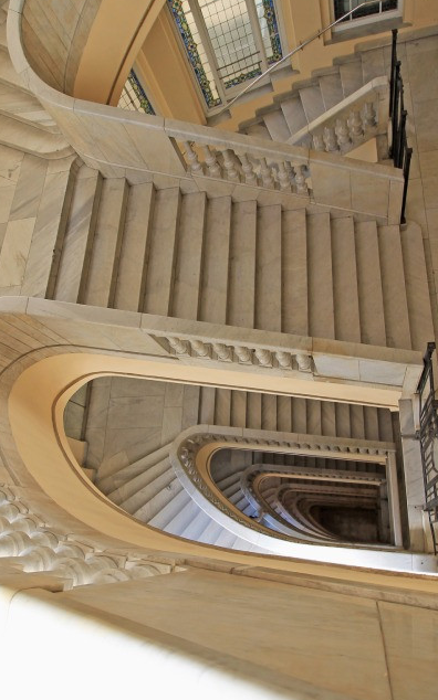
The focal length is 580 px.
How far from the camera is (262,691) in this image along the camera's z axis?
68 centimetres

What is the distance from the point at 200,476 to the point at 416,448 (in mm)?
3557

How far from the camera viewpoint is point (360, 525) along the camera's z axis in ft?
52.4

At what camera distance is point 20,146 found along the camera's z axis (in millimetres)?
4961

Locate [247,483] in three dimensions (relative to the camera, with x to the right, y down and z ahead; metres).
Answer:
(0.50, 2.37, 10.57)

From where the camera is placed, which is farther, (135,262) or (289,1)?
(289,1)

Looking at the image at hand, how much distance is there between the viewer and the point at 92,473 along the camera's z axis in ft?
30.2

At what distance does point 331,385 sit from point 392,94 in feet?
9.42

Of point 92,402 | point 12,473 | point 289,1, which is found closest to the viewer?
point 12,473

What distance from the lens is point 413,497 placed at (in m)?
5.27

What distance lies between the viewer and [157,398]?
926cm

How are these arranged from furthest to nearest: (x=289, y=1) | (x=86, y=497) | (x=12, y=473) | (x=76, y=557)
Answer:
1. (x=289, y=1)
2. (x=86, y=497)
3. (x=12, y=473)
4. (x=76, y=557)

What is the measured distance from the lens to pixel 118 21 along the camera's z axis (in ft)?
17.7

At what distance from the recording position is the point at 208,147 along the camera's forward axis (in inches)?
189

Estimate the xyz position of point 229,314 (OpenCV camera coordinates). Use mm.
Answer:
(88, -307, 4914)

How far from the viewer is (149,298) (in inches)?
187

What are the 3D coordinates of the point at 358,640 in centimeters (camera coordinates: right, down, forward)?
(25, 51, 106)

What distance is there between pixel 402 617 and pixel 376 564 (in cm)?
428

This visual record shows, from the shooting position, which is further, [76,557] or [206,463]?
[206,463]

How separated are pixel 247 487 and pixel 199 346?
6.24m

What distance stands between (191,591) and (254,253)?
12.8 feet

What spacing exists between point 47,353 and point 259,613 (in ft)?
13.0
